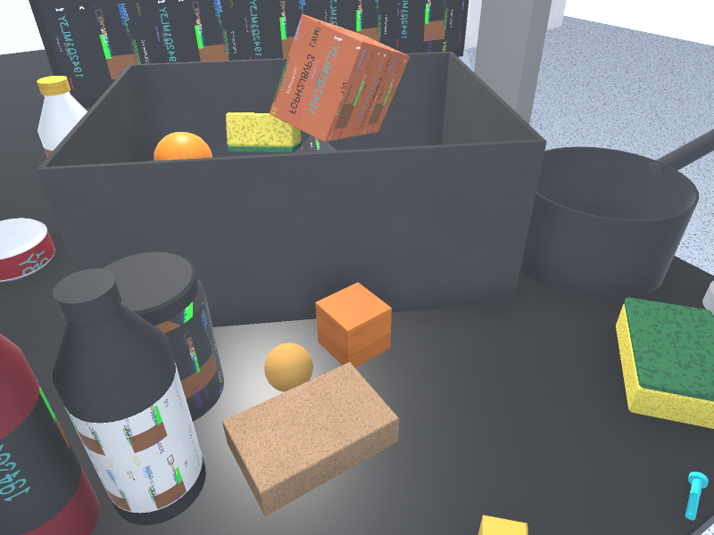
- The box seen at (336,81) is it farther from camera than the bottle seen at (126,401)?
- Yes
- What's the 3D distance the bolt seen at (695,493) to the bottle seen at (126,401)?
- 36.6cm
- What's the camera's distance to the bolt seen at (695,493)?
- 35.6cm
- Say how far the box seen at (336,81) is from the cube seen at (353,325).
- 22.4cm
- What depth does the camera see the cube seen at (353,325) at?
- 43.9cm
- The spot at pixel (221,240) — depth?
- 45.5cm
